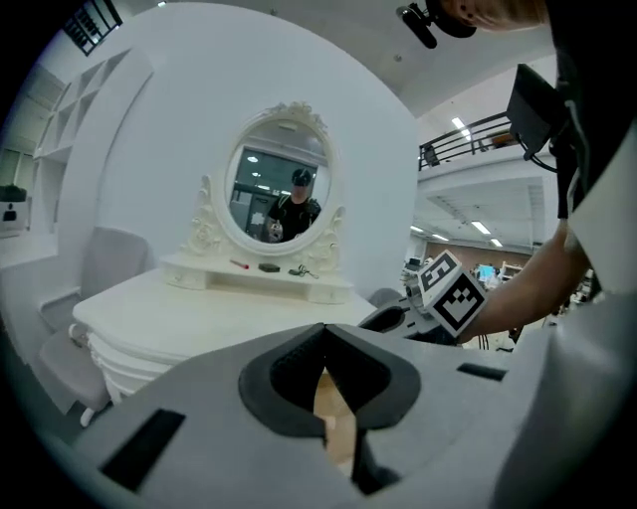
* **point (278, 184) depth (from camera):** 613 millimeters
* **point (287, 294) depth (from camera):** 584 millimeters
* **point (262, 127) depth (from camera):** 530 millimeters
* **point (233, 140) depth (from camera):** 485 millimeters
